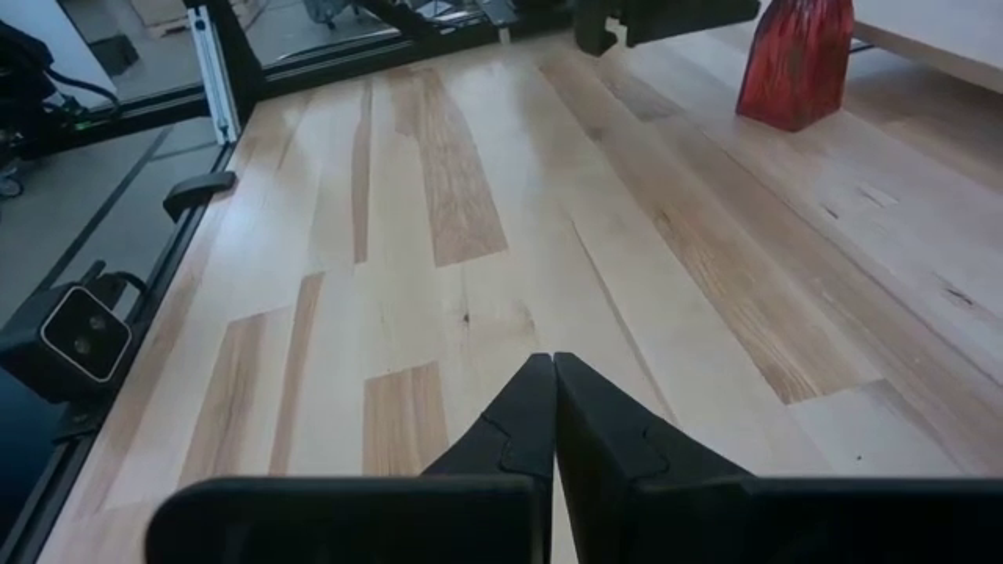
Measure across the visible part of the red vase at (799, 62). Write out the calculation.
Real span ≈ 6.5 cm
Endpoints: (749, 54), (845, 70)
Span in pixels = sqrt((845 - 749)^2 + (70 - 54)^2) = 97 px
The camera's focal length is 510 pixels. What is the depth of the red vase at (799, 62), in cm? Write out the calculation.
Distance from the camera = focal length * real span / span in pixels = 510 * 6.5 / 97 = 34.2 cm
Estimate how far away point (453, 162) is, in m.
0.409
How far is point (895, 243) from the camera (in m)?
0.261
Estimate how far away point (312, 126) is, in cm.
51.9
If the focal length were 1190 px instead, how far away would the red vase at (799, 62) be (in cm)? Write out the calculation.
Distance from the camera = focal length * real span / span in pixels = 1190 * 6.5 / 97 = 79.7 cm
